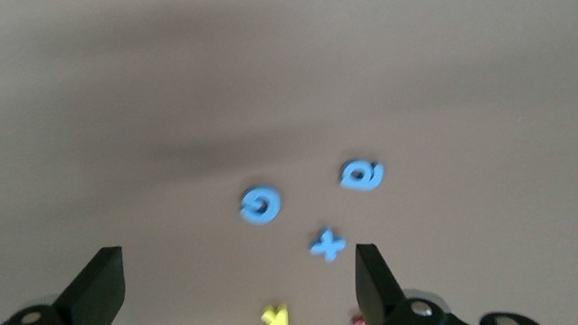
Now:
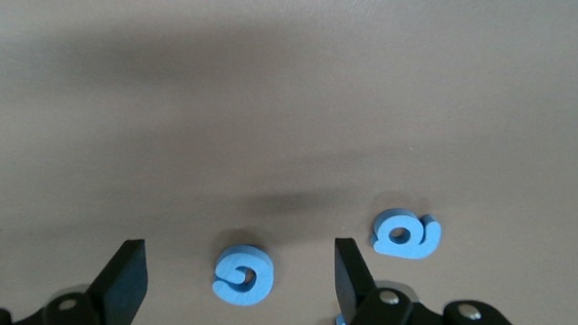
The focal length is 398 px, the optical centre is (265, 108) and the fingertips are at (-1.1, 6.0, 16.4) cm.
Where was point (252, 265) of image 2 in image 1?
[265, 197]
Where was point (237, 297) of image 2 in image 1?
[256, 218]
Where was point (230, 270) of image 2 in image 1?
[251, 202]
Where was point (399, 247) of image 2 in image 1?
[356, 183]
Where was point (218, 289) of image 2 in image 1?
[243, 214]
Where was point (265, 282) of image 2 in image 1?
[274, 207]
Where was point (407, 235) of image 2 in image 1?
[362, 175]
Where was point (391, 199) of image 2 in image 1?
[351, 150]
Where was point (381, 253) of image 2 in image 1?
[345, 188]
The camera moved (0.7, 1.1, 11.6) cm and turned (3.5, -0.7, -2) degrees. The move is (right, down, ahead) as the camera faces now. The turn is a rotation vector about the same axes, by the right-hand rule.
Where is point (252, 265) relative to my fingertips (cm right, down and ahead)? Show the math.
In image 1: (265, 197)
Lens distortion: small
Corrected for the turn = (265, 197) rotated by (-3.5, 0.7, 2) degrees = (266, 223)
Disparity in y = 223 - 265 = -42 px
Pixels from centre = 223 - 108 = 115 px
Depth = (focal length * move down - pixels from centre * move ahead) / disparity = (398 * 1.1 - 115 * 11.6) / (-42) = (437.8 - 1334) / (-42) = -896.2 / (-42) = 21.3 cm
Right of the camera = (x - centre x) * depth / focal length = (252 - 265) * 21.3 / 398 = -0.7 cm
Down from the camera = (y - centre y) * depth / focal length = (265 - 108) * 21.3 / 398 = 8.4 cm
From the fingertips = (right, down, depth) - fingertips = (-0.7, 8.4, 21.3) - (-1.1, 6.0, 16.4) = (0.4, 2.4, 4.9) cm
Between the fingers? no
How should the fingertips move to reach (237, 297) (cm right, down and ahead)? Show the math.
In image 1: (256, 218)
Lens distortion: small
Corrected for the turn = (256, 218) rotated by (-3.5, 0.7, 2) degrees = (256, 244)
Disparity in y = 244 - 297 = -53 px
Pixels from centre = 244 - 108 = 136 px
Depth = (focal length * move down - pixels from centre * move ahead) / disparity = (398 * 1.1 - 136 * 11.6) / (-53) = (437.8 - 1577.6) / (-53) = -1139.8 / (-53) = 21.5 cm
Right of the camera = (x - centre x) * depth / focal length = (237 - 265) * 21.5 / 398 = -1.5 cm
Down from the camera = (y - centre y) * depth / focal length = (297 - 108) * 21.5 / 398 = 10.2 cm
From the fingertips = (right, down, depth) - fingertips = (-1.5, 10.2, 21.5) - (-1.1, 6.0, 16.4) = (-0.4, 4.2, 5.1) cm
Between the fingers? no
